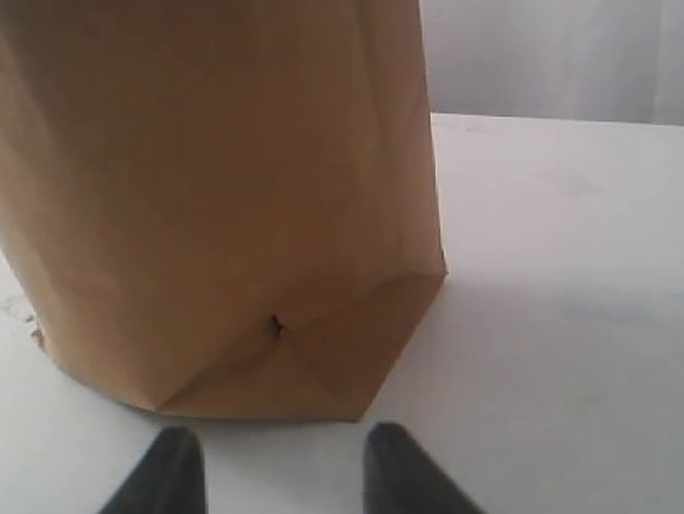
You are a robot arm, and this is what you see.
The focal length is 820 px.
**Question:** What's the camera depth reading for the spot at 634,7?
Options: 0.705 m | 0.236 m | 0.408 m | 1.218 m
**Answer:** 0.705 m

**Question:** What's the camera depth reading for the bag located at 184,156?
Options: 0.184 m | 0.114 m | 0.299 m
**Answer:** 0.299 m

**Question:** What's the camera depth reading for the spot at 80,322?
Options: 1.747 m | 0.373 m | 0.807 m | 3.782 m
**Answer:** 0.373 m

